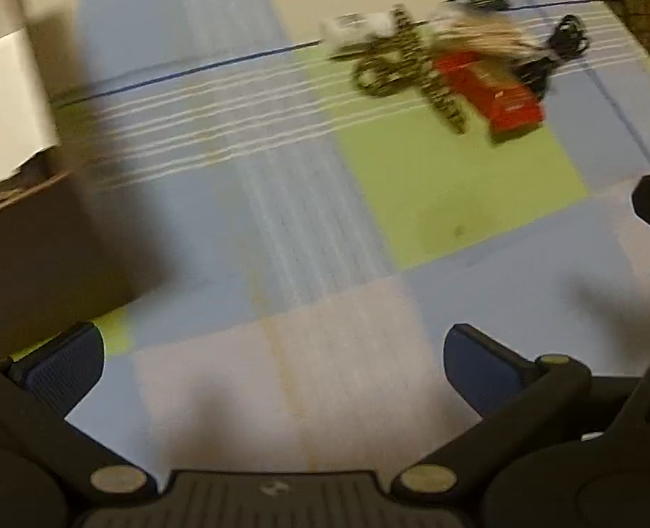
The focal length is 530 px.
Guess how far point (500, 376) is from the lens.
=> From where the picture was taken, point (500, 376) is about 11.0 cm away.
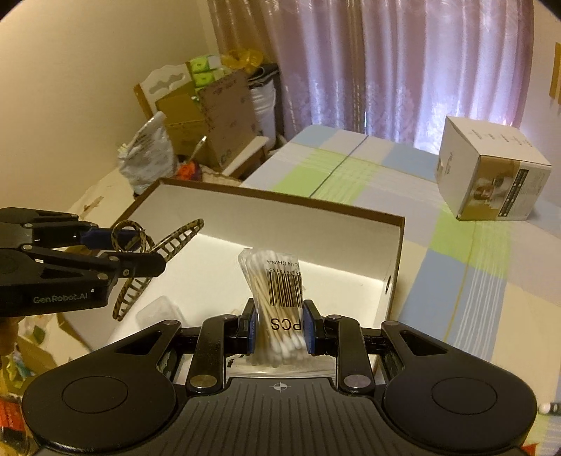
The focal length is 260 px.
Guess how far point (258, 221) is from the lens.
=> From where the picture was taken, point (258, 221) is about 34.0 cm away.
